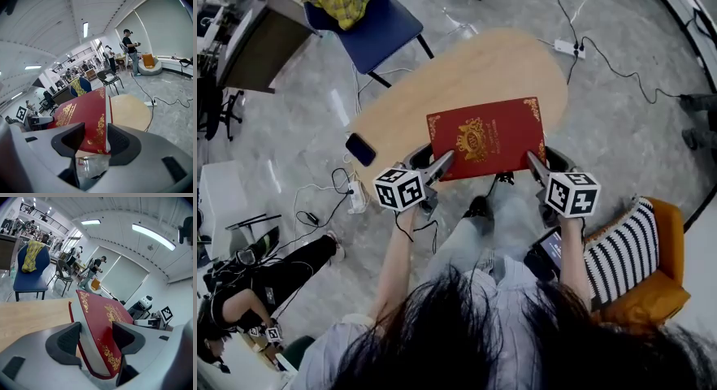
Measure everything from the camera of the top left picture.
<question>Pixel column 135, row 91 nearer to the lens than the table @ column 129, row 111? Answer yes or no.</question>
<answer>no</answer>
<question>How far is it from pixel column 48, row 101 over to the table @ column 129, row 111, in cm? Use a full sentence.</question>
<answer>The Euclidean distance from pixel column 48, row 101 to the table @ column 129, row 111 measures 334 centimetres.</answer>
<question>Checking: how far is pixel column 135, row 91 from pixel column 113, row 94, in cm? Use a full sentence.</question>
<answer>The distance of pixel column 135, row 91 from pixel column 113, row 94 is about 58 centimetres.</answer>
